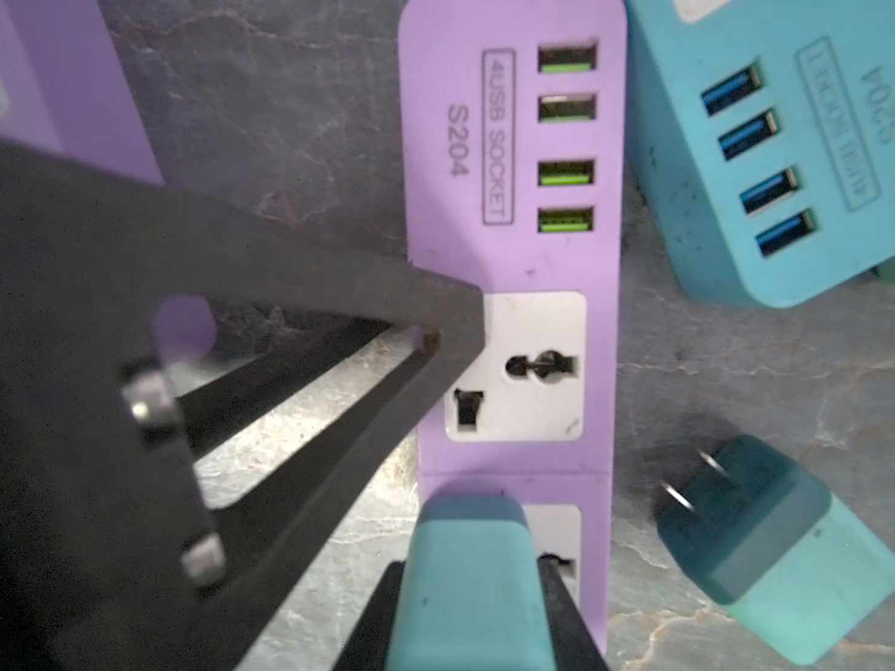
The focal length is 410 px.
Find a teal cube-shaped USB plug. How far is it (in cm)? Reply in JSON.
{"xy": [775, 549], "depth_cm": 10.5}
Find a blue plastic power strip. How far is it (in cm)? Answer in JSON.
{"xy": [791, 150], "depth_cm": 8.7}
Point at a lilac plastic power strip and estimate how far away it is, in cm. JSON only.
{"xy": [475, 196], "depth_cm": 9.2}
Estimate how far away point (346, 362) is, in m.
0.131
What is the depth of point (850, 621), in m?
0.110
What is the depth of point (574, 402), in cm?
9.9
